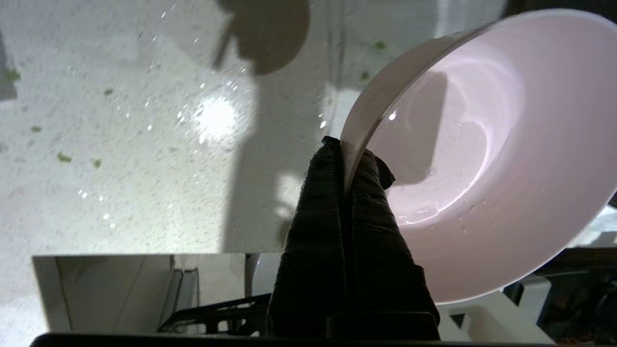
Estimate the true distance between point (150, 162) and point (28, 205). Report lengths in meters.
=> 0.131 m
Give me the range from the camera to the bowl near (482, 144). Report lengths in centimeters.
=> 17.3 cm
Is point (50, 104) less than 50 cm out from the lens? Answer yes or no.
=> yes
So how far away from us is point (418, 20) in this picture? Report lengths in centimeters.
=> 34.3 cm
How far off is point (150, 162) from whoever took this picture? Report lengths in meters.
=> 0.343 m
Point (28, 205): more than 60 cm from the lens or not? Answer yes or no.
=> no
